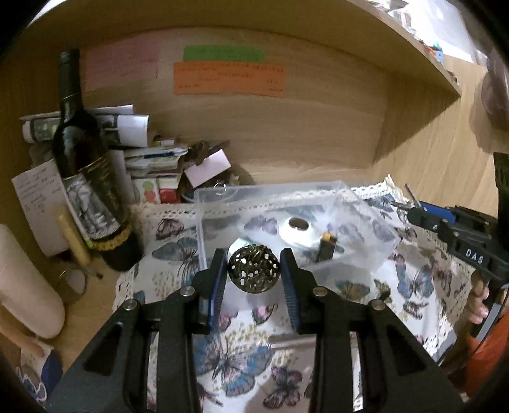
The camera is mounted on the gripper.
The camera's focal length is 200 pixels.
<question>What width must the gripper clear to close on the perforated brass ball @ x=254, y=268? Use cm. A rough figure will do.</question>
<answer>I'd say 3 centimeters.</answer>
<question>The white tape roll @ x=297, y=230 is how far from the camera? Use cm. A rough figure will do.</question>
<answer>27 centimeters from the camera.</answer>
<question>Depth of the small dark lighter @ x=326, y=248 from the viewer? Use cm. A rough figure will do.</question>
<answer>Roughly 25 centimeters from the viewpoint.</answer>
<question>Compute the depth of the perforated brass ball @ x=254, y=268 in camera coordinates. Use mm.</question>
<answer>I'd estimate 110 millimeters.</answer>
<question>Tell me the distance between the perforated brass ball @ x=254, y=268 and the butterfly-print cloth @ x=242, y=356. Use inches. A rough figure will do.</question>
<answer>roughly 5 inches</answer>
